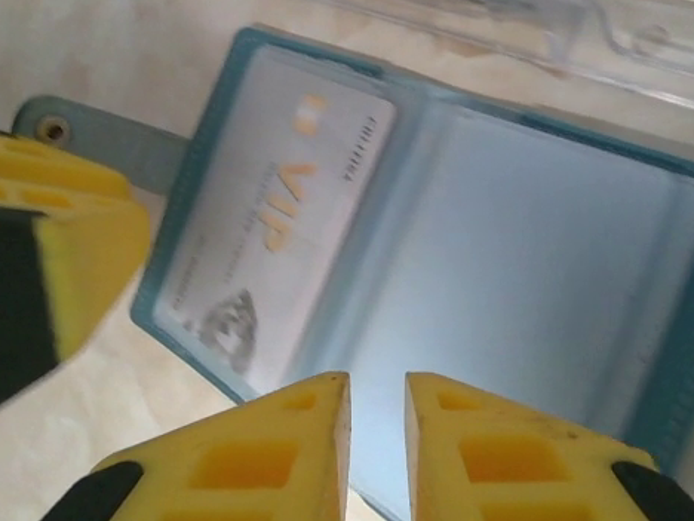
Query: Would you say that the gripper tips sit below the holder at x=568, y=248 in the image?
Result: Yes.
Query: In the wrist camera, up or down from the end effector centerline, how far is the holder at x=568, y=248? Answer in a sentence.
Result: In the end effector frame, the vertical misalignment between the approach axis and the holder at x=568, y=248 is 0.4cm up.
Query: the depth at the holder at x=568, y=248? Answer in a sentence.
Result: From where the picture was taken, the holder at x=568, y=248 is about 12.6cm away.
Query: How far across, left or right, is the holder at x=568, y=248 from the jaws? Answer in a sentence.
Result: The lateral shift required before the jaws line up with the holder at x=568, y=248 is 4.1cm to the right.
